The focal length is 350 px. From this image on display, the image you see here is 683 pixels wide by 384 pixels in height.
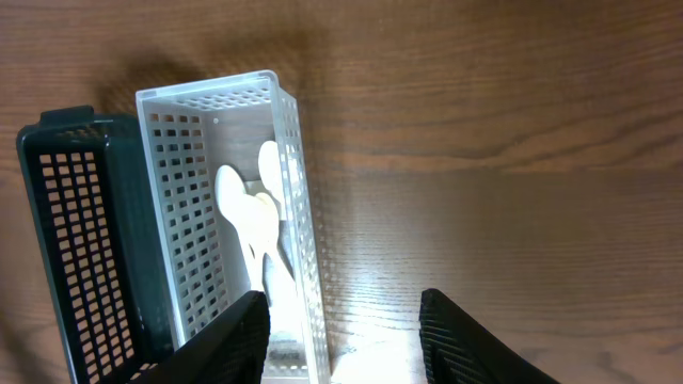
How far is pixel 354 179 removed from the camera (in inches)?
13.96

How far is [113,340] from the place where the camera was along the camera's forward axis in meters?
0.397

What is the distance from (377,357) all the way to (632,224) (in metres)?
0.283

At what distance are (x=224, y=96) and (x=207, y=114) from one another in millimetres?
72

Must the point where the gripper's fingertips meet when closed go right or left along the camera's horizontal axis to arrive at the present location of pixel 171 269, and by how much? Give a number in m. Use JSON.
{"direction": "left", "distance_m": 0.147}

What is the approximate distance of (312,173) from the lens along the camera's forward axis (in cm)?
36.1

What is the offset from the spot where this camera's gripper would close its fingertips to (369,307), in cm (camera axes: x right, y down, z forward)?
(3.4, 9.1, 27.8)

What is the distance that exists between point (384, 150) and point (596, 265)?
0.753ft

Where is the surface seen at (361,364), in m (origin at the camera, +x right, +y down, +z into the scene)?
(0.025, 0.194, 0.384)

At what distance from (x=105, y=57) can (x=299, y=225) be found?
294 mm

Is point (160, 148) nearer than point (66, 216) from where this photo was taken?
Yes

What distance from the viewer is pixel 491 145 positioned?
0.328 meters

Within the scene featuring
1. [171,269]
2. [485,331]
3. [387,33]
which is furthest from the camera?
[387,33]

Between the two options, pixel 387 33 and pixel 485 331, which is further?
pixel 387 33

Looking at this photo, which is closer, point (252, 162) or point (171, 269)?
point (171, 269)

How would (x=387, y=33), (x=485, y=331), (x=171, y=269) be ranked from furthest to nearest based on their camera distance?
(x=387, y=33), (x=171, y=269), (x=485, y=331)

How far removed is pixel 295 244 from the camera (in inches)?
10.73

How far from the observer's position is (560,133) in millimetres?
317

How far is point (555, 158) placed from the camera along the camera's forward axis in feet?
1.051

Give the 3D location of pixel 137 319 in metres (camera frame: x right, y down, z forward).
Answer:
(-0.240, 0.154, 0.410)

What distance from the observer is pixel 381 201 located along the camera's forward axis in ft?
1.160

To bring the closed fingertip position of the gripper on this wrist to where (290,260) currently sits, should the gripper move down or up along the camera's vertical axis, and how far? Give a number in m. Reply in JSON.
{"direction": "down", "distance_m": 0.041}

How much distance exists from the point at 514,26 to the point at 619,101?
4.51 inches

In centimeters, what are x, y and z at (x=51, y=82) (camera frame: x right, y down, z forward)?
(-33.0, -12.4, 39.5)

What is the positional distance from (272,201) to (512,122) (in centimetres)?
24.7

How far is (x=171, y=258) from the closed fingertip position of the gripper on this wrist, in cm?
25.7

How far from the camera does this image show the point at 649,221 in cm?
31.5
